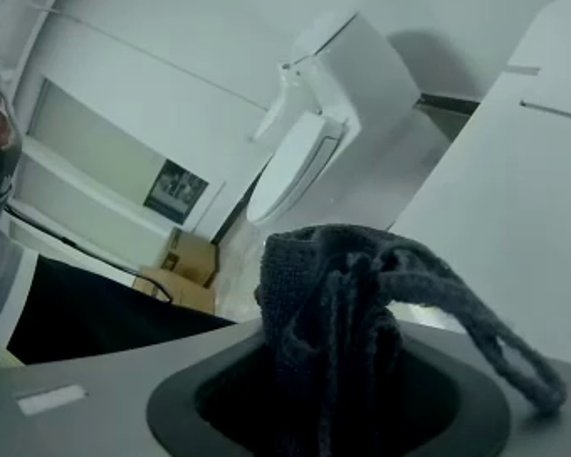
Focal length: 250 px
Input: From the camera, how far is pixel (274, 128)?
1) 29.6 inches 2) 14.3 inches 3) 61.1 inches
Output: 3
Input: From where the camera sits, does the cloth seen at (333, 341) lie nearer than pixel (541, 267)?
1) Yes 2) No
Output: 1
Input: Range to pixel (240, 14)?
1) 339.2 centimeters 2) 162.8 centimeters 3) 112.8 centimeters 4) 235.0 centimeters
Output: 2
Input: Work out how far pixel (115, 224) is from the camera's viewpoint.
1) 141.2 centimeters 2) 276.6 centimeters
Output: 2
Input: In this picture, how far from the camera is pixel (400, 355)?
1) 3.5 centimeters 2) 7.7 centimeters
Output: 2
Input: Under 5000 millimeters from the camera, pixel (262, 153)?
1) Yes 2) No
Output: 1
